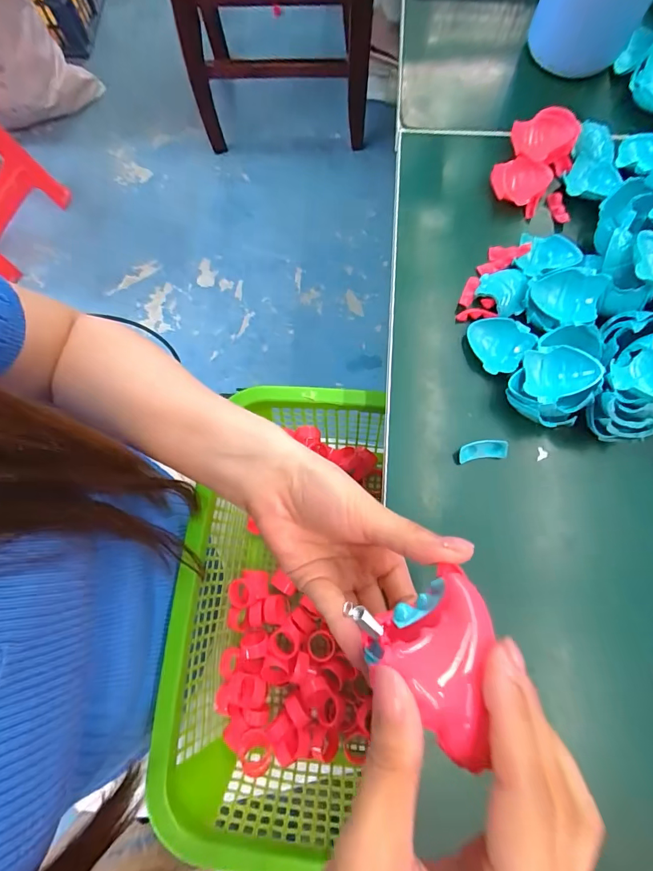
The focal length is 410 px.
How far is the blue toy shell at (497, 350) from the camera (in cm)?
29.2
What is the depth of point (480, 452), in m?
0.277
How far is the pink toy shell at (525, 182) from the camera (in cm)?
32.1
